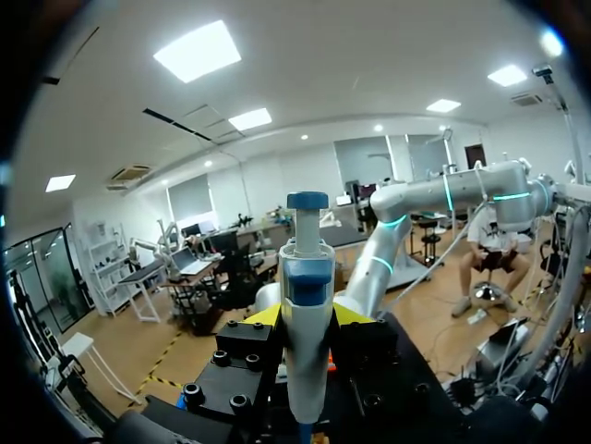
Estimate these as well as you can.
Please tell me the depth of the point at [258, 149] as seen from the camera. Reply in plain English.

In camera coordinates, the point at [258, 149] has a depth of 4305 millimetres.

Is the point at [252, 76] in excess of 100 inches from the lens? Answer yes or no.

no

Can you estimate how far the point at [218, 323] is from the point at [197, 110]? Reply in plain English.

distance from the point at [197, 110] to the point at [218, 323] is roughly 2666 millimetres

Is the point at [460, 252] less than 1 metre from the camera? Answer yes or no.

no

